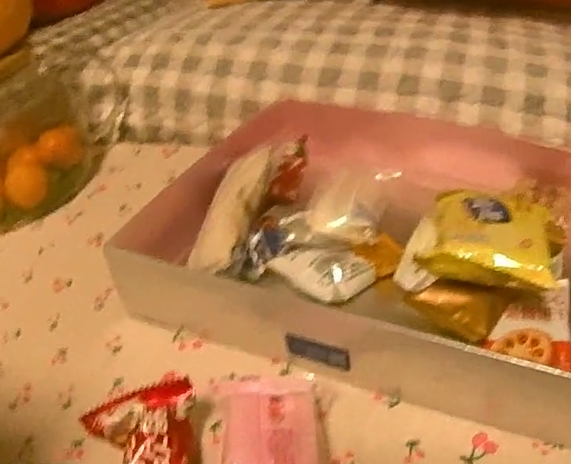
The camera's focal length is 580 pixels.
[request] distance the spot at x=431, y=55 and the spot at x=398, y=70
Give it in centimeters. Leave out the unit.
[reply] 3.1
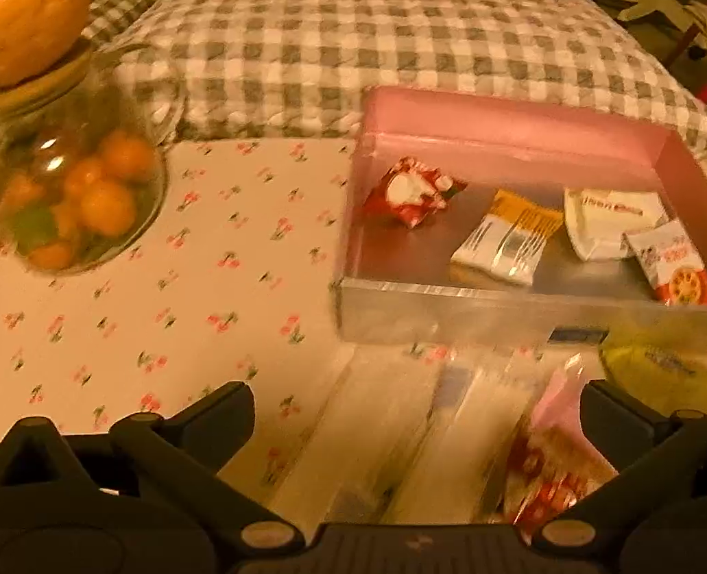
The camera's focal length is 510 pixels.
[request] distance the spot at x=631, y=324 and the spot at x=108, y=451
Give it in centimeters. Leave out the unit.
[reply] 24.9
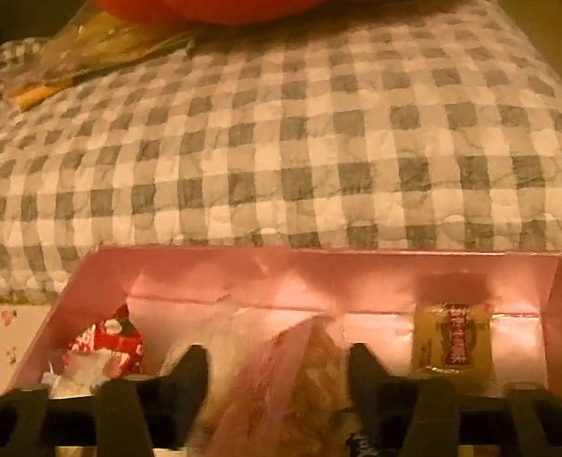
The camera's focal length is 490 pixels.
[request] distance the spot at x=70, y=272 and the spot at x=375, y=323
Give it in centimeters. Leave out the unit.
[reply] 19.8
